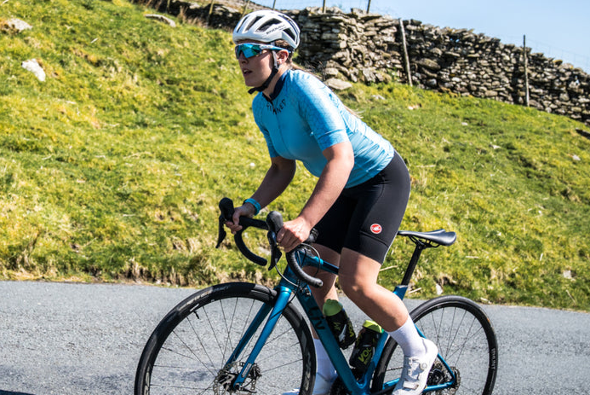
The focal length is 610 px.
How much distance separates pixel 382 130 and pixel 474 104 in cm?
748

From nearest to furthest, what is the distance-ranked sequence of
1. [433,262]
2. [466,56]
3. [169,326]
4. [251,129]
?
1. [169,326]
2. [433,262]
3. [251,129]
4. [466,56]

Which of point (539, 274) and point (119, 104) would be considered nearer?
point (539, 274)

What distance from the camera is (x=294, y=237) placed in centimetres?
272

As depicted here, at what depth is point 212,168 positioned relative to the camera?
32.2ft

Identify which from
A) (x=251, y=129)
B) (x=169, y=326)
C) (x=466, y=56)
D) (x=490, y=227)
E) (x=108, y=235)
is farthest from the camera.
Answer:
(x=466, y=56)

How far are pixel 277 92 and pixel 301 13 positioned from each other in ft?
58.5

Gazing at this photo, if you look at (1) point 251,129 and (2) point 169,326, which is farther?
(1) point 251,129

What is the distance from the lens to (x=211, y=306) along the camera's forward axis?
9.90 feet

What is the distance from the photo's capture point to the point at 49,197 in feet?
24.5

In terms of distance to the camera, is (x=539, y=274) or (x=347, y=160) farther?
(x=539, y=274)

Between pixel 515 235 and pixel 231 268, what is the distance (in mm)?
5735

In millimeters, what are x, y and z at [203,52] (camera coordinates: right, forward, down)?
(-2394, 15954, -3794)

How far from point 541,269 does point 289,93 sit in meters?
7.78

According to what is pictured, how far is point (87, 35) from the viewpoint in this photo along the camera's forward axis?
14.3m

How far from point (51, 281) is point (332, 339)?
12.8 feet

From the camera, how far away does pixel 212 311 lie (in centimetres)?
306

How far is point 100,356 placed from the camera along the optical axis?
4.25 m

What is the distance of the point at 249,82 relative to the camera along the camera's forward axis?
9.99 feet

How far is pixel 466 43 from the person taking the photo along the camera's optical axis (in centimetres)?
2245

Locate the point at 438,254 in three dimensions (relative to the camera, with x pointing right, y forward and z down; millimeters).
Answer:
(2069, 8904, 823)

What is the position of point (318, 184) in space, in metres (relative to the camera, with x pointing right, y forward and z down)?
(0.11, 2.81, -0.06)

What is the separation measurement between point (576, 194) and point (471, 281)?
7425 mm
